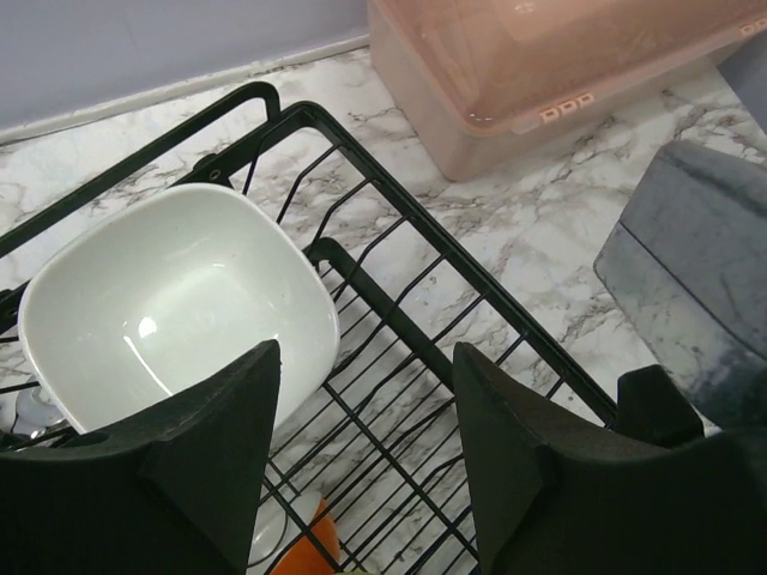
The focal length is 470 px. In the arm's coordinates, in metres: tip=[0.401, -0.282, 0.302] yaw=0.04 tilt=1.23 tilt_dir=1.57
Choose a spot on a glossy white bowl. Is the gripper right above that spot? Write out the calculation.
Glossy white bowl: at (187, 278)
Spot straight below the gripper: (346, 424)
Offset right in the image ≈ -0.076 m
Offset up in the image ≈ 0.044 m
Image right, in the arm's axes = (cos(yaw), sin(yaw)) = (cos(0.04), sin(0.04)) = (0.999, 0.040)
Image up, in the arm's axes = (-sin(yaw), cos(yaw)) = (-0.040, 0.999)
Move = offset right × image right + offset up × image up = -0.076 × (0.999, 0.040) + 0.044 × (-0.040, 0.999) = (-0.078, 0.041) m
Goal = tip + move = (0.401, -0.282) + (-0.078, 0.041) = (0.323, -0.241) m
Distance to move = √((-0.078)² + 0.041²) = 0.088 m
Lined up (within 0.02 m)? 0.088 ≥ 0.02, so no
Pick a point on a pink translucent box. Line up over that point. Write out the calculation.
Pink translucent box: at (491, 78)
Spot straight below the gripper: (346, 424)
Offset right in the image ≈ 0.099 m
Offset up in the image ≈ 0.236 m
Image right, in the arm's axes = (cos(yaw), sin(yaw)) = (cos(0.04), sin(0.04)) = (0.999, 0.040)
Image up, in the arm's axes = (-sin(yaw), cos(yaw)) = (-0.040, 0.999)
Move = offset right × image right + offset up × image up = 0.099 × (0.999, 0.040) + 0.236 × (-0.040, 0.999) = (0.089, 0.240) m
Goal = tip + move = (0.401, -0.282) + (0.089, 0.240) = (0.490, -0.042) m
Distance to move = √(0.089² + 0.240²) = 0.256 m
Lined up already (within 0.02 m)? 0.256 ≥ 0.02, so no
